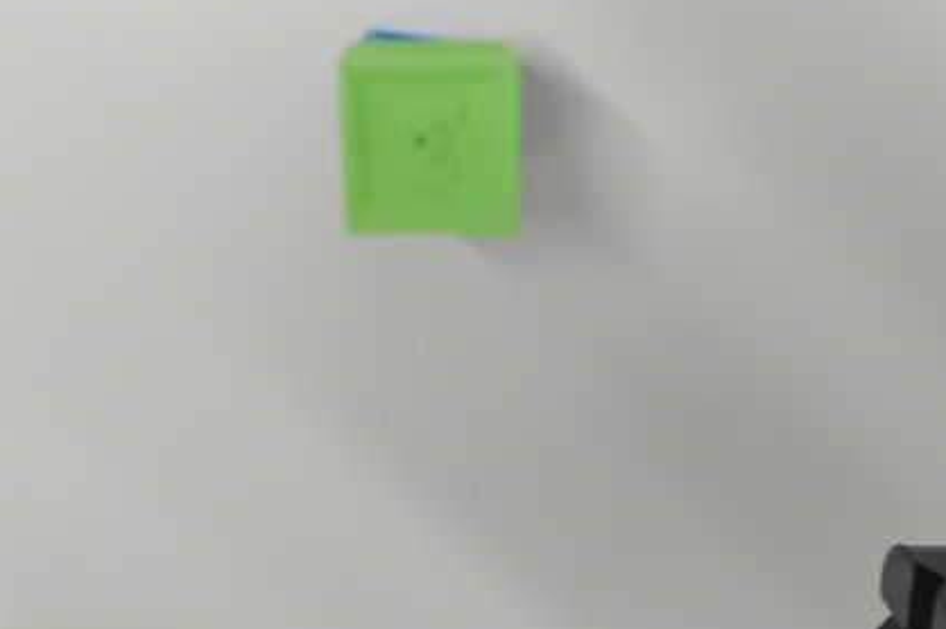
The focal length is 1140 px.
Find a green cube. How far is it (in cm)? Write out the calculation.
Pixel: (426, 105)
Edge pixels: (342, 136), (519, 136)
Span in pixels = 519 - 342 = 177 px
Real span: about 5.5 cm
Distance from the camera = focal length * real span / span in pixels = 1140 * 5.5 / 177 = 35.4 cm
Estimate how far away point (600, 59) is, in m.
0.45
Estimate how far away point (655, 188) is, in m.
0.46
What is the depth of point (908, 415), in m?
0.49
